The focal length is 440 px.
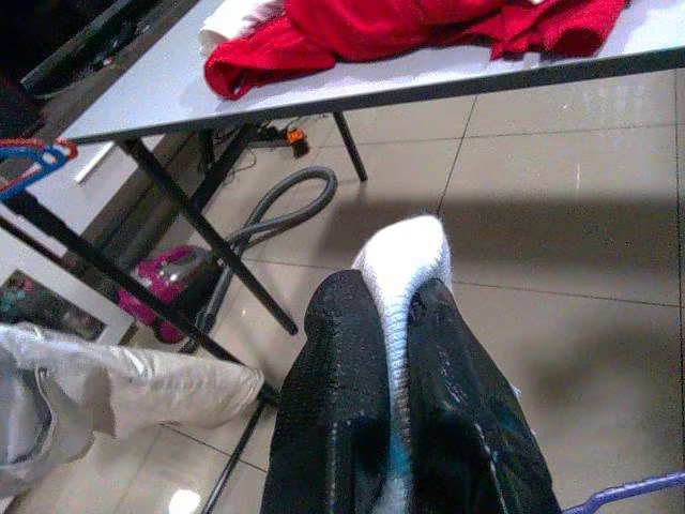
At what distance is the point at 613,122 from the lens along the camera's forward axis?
1053 millimetres

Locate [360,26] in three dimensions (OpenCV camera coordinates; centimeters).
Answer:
(1.6, -21.0, 38.6)

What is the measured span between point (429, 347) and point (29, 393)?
503 millimetres

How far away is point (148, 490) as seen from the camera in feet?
3.331

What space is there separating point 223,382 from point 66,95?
0.901 metres

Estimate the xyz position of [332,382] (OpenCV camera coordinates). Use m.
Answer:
(-0.001, 0.017, 0.061)

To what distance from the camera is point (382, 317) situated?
0.073 metres

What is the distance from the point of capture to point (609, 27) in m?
0.299

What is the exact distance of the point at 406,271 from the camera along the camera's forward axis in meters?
0.077

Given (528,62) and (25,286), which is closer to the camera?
(528,62)

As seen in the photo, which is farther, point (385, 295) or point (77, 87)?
point (77, 87)

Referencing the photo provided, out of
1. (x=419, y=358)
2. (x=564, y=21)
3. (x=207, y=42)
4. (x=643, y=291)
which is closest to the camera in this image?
(x=419, y=358)

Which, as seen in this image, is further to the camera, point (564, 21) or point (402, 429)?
point (564, 21)

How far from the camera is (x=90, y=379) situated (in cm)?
48.2

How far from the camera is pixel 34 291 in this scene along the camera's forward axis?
105.5cm

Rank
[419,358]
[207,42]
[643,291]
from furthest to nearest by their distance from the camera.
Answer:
[643,291], [207,42], [419,358]

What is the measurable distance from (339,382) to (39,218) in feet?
1.938

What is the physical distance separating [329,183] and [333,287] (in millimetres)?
1291

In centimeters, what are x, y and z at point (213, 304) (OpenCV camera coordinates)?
(-36.7, 12.8, 123.9)

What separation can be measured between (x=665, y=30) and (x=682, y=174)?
2.650ft

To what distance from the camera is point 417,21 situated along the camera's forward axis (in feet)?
1.196

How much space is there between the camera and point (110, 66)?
1.109m
